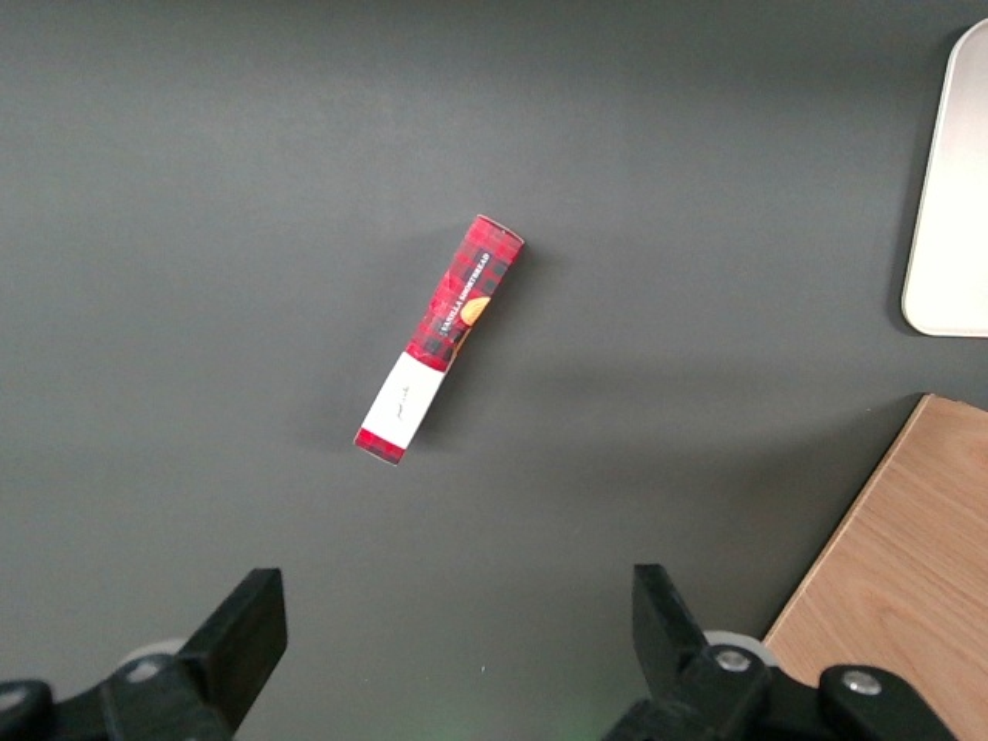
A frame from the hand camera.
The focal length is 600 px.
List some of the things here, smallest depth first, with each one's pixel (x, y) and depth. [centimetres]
- red plaid box: [488, 249], 45.6 cm
- wooden board: [900, 587], 51.2 cm
- white tray: [947, 278], 54.5 cm

